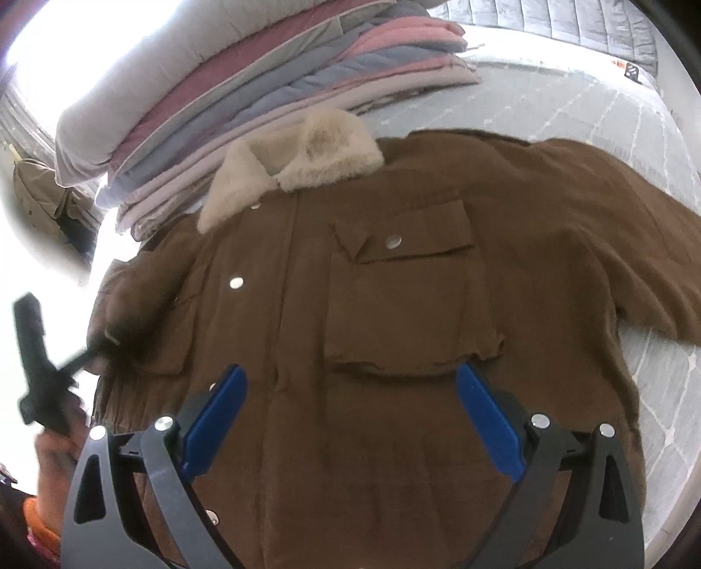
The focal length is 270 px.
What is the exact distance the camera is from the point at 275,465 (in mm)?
142

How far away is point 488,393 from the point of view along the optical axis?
0.086 m

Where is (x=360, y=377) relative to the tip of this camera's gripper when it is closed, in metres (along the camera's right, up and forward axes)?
(0.004, -0.021, 0.041)

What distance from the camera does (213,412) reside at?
79 mm

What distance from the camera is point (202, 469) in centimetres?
6.2

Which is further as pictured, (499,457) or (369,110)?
(369,110)

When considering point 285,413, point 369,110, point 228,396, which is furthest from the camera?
point 369,110

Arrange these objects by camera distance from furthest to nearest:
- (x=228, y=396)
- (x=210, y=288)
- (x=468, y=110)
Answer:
(x=468, y=110) → (x=210, y=288) → (x=228, y=396)

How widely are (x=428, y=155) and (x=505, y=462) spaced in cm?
28.1

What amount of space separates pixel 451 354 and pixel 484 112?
0.386m

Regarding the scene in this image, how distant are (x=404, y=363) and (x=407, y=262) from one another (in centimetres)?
8.2

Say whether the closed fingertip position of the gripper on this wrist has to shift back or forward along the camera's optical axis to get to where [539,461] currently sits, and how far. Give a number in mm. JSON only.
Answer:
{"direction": "back", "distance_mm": 80}

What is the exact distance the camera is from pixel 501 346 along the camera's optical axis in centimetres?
15.0

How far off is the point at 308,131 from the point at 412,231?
0.685ft

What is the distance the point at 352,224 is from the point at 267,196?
0.441 ft

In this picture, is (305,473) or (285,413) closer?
(305,473)

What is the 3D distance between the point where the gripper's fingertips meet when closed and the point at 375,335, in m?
0.056

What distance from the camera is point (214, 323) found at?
243mm

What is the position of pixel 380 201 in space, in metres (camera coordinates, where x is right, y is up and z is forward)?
(0.027, 0.084, 0.250)

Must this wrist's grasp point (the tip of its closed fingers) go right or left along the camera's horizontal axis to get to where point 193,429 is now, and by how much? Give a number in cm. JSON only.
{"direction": "left", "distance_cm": 5.1}

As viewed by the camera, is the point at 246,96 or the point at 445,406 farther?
the point at 246,96

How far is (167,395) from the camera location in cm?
21.6

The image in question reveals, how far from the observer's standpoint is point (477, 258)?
190 mm

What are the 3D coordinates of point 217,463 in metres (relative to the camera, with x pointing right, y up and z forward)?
(-0.106, -0.136, 0.160)

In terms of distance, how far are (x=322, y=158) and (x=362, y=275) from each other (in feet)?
0.550

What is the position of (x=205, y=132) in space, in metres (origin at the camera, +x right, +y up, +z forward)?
(-0.294, 0.314, 0.413)

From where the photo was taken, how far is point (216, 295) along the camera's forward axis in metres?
0.262
